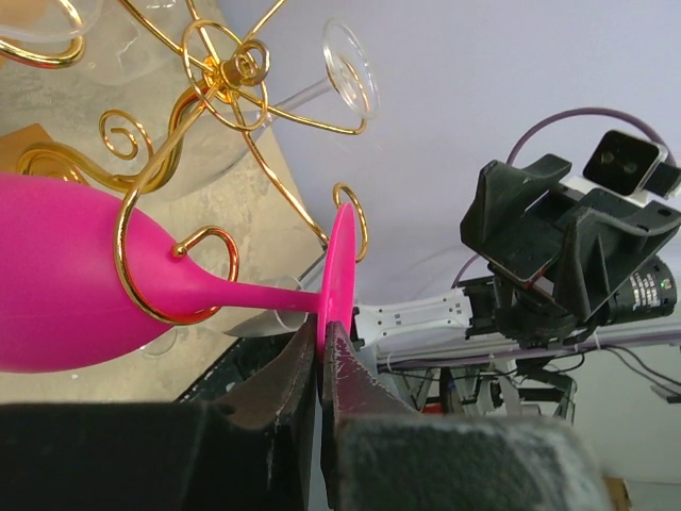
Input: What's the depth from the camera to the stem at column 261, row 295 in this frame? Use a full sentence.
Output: Looking through the camera, the stem at column 261, row 295 is about 156 millimetres away.
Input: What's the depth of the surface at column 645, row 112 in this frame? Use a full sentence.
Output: Looking through the camera, the surface at column 645, row 112 is about 647 millimetres away.
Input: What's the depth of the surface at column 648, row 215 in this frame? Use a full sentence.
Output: Looking through the camera, the surface at column 648, row 215 is about 266 millimetres away.
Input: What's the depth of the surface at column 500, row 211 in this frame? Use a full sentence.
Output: Looking through the camera, the surface at column 500, row 211 is about 279 millimetres away.
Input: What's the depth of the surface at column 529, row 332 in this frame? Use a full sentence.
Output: Looking through the camera, the surface at column 529, row 332 is about 375 millimetres away.
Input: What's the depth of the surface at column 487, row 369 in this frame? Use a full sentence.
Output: Looking through the camera, the surface at column 487, row 369 is about 864 millimetres away.
